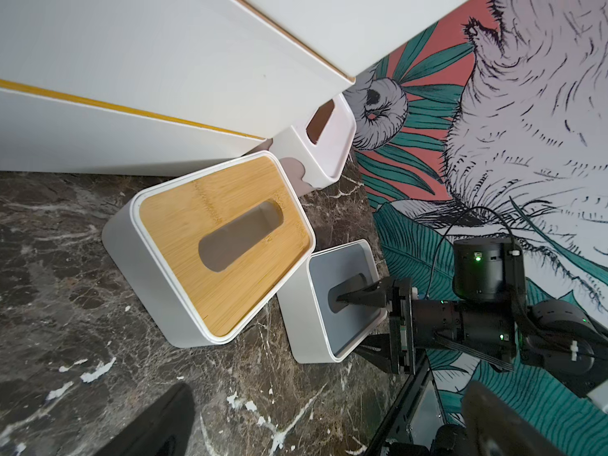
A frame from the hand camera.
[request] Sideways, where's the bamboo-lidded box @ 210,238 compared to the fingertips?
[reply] 9.5 cm to the left
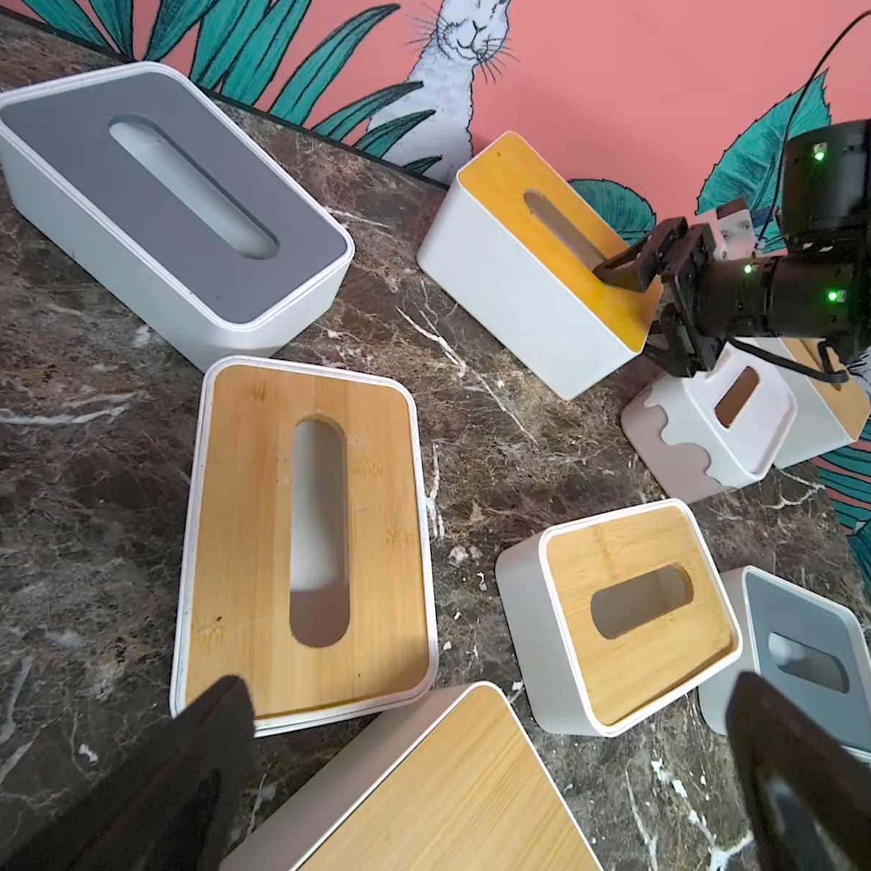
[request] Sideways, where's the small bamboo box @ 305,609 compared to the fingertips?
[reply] 9.1 cm to the left
